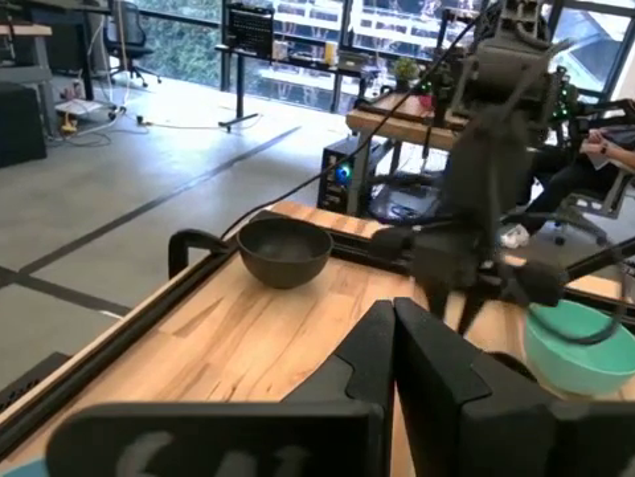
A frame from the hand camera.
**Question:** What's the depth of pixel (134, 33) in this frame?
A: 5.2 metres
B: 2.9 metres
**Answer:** A

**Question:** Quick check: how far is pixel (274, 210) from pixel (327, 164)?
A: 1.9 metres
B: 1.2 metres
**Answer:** A

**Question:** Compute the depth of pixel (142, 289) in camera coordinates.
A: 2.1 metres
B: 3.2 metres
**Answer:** A

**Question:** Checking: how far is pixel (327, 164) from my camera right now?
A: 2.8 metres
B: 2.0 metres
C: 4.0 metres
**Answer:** A

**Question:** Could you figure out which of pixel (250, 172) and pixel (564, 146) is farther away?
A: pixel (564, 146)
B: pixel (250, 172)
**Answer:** B

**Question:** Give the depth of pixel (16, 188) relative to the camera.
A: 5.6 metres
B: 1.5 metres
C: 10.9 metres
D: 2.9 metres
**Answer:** D

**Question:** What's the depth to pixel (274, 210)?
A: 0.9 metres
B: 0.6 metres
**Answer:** A

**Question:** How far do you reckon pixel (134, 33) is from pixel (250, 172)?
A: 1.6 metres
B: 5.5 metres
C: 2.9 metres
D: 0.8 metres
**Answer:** C

